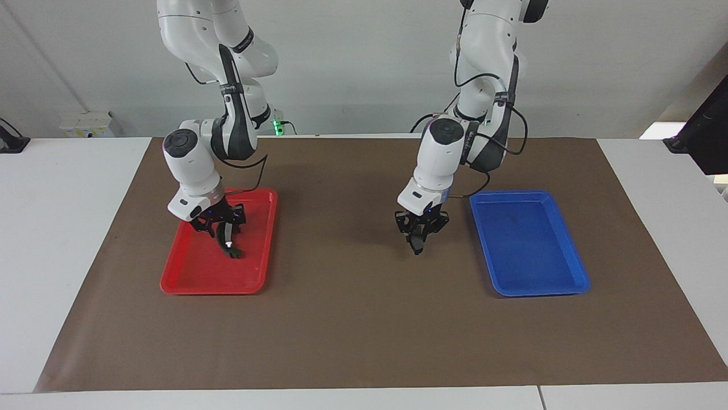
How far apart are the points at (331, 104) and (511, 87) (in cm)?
128.5
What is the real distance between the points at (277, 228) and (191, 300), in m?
0.288
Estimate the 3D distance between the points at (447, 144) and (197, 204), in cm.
57.1
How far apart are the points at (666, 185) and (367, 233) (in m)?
1.016
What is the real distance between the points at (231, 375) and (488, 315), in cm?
63.5
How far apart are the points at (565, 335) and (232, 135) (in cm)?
93.0
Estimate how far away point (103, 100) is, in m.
1.794
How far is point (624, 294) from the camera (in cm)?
92.8
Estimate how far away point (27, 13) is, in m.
1.439
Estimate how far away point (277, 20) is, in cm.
151.8
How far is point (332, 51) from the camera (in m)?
1.637
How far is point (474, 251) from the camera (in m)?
0.991
